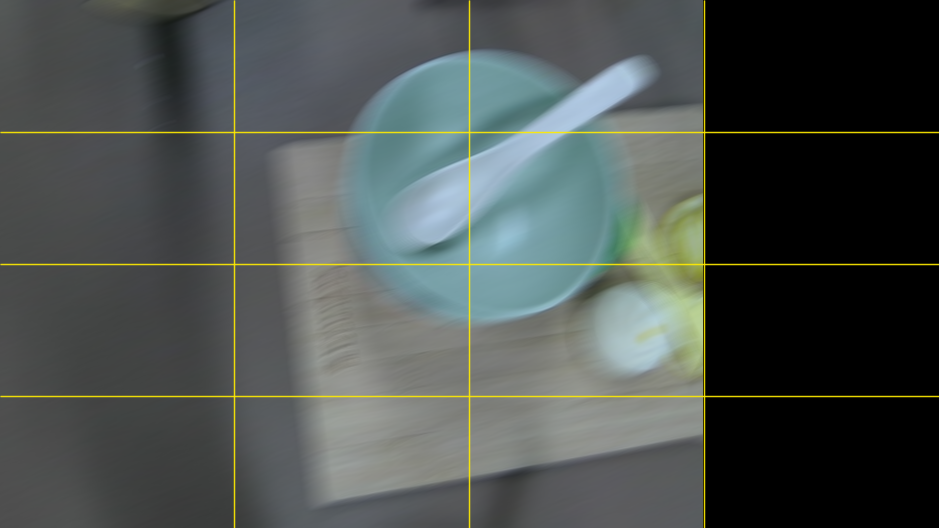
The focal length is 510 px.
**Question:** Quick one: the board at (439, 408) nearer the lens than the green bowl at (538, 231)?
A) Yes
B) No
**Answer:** B) No

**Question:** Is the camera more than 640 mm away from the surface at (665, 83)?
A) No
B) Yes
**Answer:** A) No

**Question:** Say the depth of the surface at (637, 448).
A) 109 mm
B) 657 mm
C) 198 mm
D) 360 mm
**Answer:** D) 360 mm

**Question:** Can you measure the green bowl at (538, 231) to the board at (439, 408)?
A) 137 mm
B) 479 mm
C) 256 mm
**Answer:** A) 137 mm

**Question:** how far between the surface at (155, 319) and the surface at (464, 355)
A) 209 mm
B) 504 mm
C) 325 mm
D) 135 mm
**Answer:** A) 209 mm

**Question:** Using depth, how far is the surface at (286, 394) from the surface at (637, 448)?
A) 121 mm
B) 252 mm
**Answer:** B) 252 mm

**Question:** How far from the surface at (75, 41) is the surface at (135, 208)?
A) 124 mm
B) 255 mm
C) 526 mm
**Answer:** A) 124 mm

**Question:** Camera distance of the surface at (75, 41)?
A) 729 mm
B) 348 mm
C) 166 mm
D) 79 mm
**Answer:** B) 348 mm

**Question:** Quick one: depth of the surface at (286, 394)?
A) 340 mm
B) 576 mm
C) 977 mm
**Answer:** A) 340 mm

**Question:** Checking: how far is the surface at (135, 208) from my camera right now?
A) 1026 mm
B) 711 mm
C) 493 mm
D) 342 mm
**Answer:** D) 342 mm

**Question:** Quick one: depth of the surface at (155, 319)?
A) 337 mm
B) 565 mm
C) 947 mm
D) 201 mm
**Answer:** A) 337 mm

